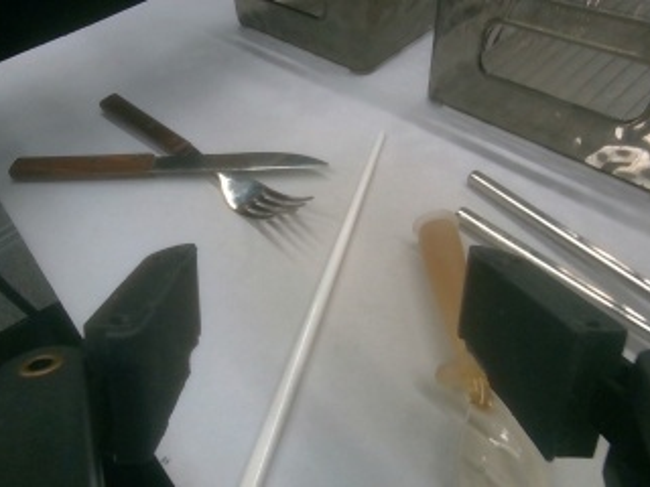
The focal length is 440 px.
| viewer distance to the white stick at (317, 305) | 200 mm |
| estimated 3D distance, the white stick at (317, 305) to the surface at (537, 183) | 134 mm |
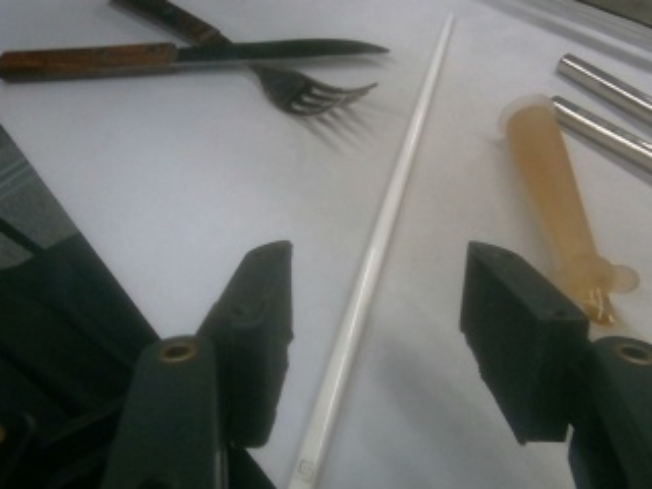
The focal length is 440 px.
| viewer distance to the knife at (182, 58) | 223 mm |
| estimated 3D distance, the thin white stick at (377, 255) to the amber handle at (551, 198) | 62 mm |
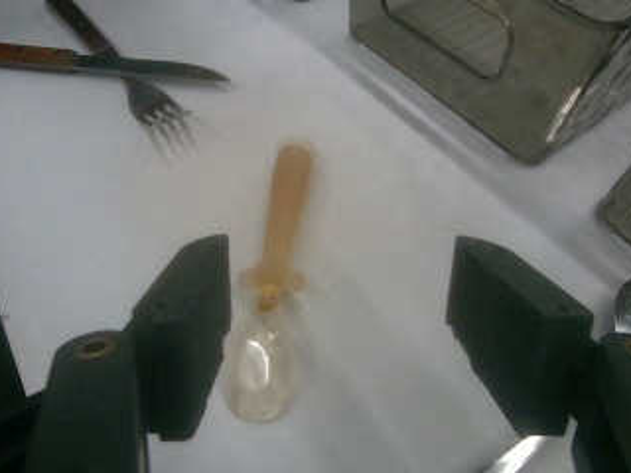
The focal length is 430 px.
| viewer distance to the surface at (630, 205) | 184 mm |
| estimated 3D distance, the surface at (464, 389) to the spoon at (271, 296) | 82 mm |
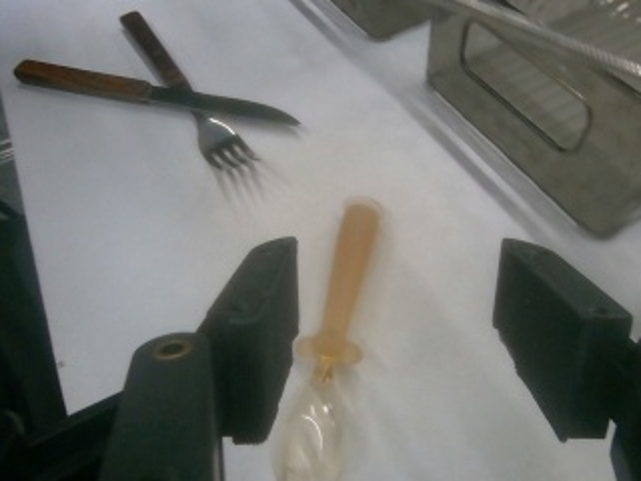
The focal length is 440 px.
| viewer distance to the spoon at (341, 301) | 189 mm |
| estimated 3D distance, the worktop at (117, 229) to the spoon at (341, 301) | 129 mm |
